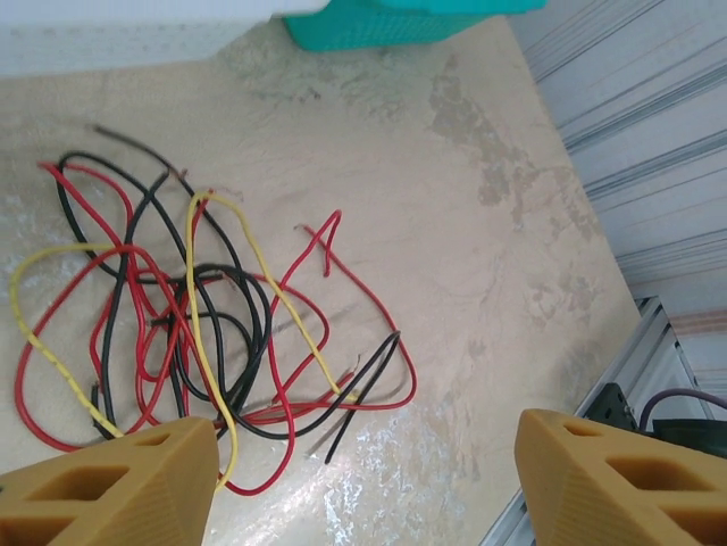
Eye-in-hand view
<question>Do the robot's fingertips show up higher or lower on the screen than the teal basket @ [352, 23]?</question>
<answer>lower</answer>
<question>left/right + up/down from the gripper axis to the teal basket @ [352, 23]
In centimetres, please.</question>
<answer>left by 1 cm, then up by 9 cm</answer>
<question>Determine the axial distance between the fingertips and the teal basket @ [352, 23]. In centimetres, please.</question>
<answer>28 cm</answer>
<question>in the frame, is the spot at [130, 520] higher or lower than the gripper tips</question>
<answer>lower</answer>
